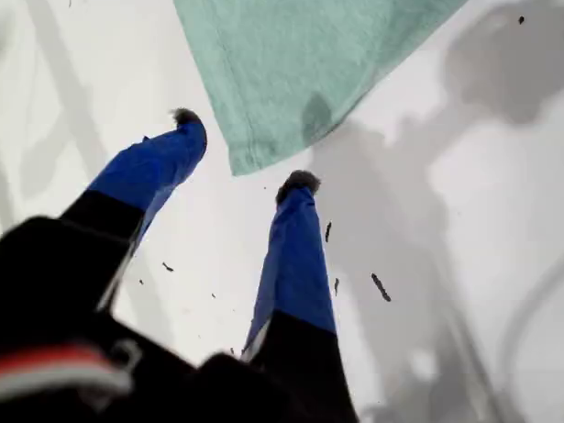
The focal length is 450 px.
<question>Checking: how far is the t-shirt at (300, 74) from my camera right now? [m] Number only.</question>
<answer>0.254</answer>
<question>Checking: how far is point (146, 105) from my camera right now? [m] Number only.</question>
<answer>0.323</answer>
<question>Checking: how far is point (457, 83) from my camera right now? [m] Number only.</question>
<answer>0.212</answer>
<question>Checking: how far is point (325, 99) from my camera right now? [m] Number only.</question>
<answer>0.248</answer>
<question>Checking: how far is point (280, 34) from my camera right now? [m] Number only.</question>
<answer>0.257</answer>
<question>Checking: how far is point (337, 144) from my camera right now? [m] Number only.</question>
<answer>0.247</answer>
